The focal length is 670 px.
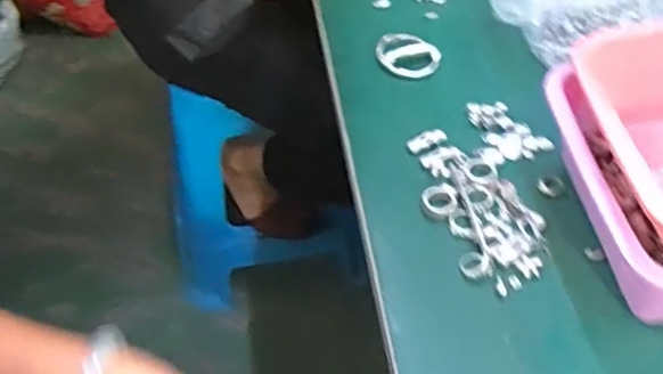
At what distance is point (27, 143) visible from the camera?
165.4cm

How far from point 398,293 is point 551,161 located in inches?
7.91

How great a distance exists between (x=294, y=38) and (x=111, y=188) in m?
0.821

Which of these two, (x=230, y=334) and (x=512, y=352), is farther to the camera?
(x=230, y=334)

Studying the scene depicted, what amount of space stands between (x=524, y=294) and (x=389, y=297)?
9.6cm

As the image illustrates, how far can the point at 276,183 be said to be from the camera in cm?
113.5

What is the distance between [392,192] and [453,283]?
0.102 metres

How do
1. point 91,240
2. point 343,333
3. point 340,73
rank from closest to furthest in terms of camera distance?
point 340,73
point 343,333
point 91,240

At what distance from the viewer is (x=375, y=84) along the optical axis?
638 millimetres

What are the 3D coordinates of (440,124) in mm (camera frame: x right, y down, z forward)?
(96, -55, 590)

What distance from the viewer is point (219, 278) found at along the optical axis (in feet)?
4.195

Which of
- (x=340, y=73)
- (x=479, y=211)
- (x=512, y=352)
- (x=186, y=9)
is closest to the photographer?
(x=512, y=352)

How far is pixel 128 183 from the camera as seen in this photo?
1488 mm

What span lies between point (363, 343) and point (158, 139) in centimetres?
61.5

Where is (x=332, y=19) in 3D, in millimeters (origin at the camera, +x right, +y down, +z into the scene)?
(1, -180, 720)

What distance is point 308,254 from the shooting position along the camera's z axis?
1240 millimetres

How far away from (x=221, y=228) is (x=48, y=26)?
101.6 cm

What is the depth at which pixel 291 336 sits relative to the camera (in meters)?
1.286

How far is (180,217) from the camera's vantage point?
4.495ft

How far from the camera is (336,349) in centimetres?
127.7

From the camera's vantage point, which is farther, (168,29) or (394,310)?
(168,29)

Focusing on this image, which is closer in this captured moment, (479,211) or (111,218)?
(479,211)

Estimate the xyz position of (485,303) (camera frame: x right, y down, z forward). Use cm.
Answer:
(10.8, 8.2, 46.7)
